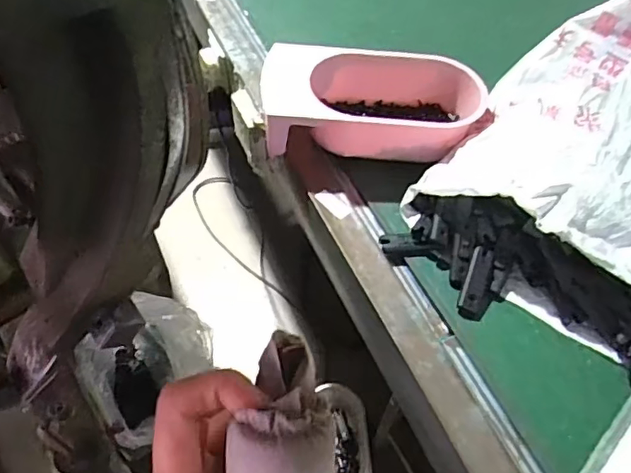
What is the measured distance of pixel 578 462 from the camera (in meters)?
0.58

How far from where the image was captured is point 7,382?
336 millimetres

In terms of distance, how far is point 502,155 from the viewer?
0.71m

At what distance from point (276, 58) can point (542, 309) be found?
0.47 metres

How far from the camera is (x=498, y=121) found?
77.6 centimetres

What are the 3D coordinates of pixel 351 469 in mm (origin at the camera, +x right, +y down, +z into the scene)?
(87, 573, 1384)

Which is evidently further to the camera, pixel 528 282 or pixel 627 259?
pixel 528 282

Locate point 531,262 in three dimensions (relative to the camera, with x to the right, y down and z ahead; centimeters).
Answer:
(26.3, 3.2, 70.7)

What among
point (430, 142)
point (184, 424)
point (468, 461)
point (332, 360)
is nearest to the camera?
point (184, 424)

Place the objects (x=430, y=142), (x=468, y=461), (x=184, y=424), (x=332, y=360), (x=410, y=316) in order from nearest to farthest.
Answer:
(x=184, y=424) < (x=468, y=461) < (x=410, y=316) < (x=430, y=142) < (x=332, y=360)

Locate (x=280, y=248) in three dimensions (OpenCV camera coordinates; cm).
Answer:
(-10.6, 3.5, 170.0)

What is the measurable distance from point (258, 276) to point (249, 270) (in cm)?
4.2

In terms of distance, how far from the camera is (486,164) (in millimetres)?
701

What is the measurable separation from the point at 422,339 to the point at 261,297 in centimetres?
109.7

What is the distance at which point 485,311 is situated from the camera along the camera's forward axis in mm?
685

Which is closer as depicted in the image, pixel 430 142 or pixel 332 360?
pixel 430 142

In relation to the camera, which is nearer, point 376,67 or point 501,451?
point 501,451

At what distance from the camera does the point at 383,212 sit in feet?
2.51

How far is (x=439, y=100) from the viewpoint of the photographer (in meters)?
0.85

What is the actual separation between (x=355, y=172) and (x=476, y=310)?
26.4cm

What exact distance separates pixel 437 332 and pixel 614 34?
0.48 meters

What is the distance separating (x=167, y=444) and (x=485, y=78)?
76.1 centimetres

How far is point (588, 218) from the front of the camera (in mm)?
623
